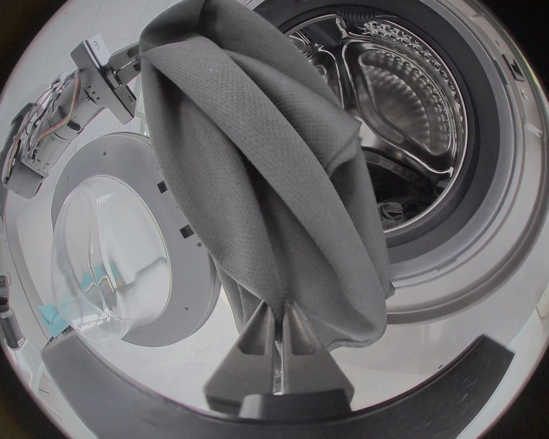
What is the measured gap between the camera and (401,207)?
206 mm

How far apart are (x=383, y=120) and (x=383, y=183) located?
0.500 ft

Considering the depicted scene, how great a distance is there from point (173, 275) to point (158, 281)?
1.40 inches

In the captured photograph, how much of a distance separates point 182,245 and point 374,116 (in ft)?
1.477

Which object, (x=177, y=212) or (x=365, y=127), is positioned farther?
(x=365, y=127)

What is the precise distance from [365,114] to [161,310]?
0.573 m

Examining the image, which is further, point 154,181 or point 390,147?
point 390,147

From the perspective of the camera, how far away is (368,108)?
0.806 feet

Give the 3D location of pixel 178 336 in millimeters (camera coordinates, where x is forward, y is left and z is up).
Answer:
(214, 192, -235)

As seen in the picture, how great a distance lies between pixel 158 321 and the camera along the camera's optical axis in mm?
201

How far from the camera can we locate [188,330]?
0.219 m

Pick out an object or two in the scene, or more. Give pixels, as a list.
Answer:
- cloth (269, 171)

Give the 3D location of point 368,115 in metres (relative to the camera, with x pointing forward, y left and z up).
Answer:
(0.252, -0.205, 0.228)

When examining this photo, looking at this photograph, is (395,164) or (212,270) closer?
(212,270)

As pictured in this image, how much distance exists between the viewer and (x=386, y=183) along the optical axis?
314 mm

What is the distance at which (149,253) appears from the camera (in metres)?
0.192

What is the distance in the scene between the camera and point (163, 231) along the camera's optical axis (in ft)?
0.635

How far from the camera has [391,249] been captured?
14.4 centimetres
